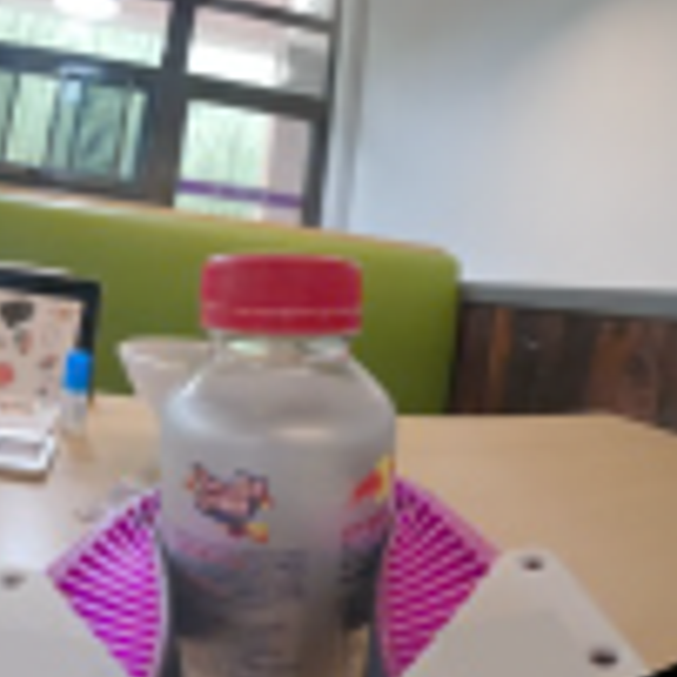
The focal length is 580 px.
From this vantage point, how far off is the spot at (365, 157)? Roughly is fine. 279 cm
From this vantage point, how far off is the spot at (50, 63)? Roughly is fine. 252 cm
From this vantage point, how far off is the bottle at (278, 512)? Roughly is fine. 10 cm
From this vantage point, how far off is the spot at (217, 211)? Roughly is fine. 300 cm
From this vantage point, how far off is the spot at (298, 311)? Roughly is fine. 11 cm
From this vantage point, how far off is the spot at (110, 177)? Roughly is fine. 276 cm
